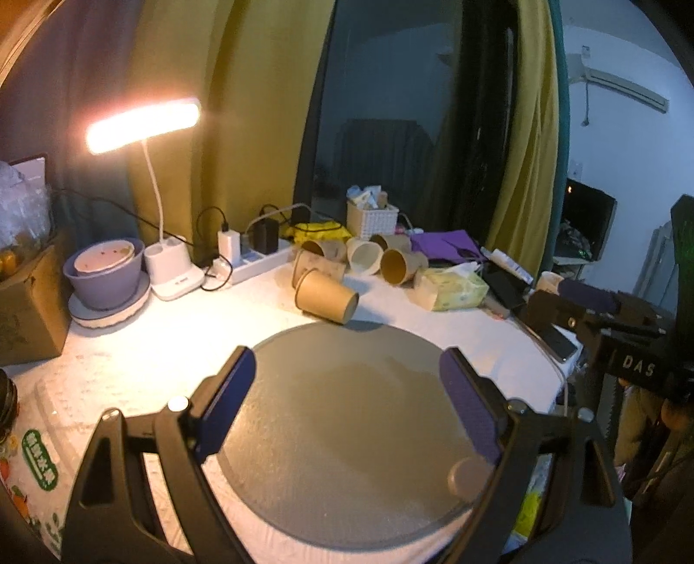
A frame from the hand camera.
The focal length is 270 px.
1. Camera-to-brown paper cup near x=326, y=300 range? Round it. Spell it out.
thirty-seven centimetres
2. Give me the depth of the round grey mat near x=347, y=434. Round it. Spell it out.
twenty-three centimetres
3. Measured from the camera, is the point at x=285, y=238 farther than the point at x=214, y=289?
yes
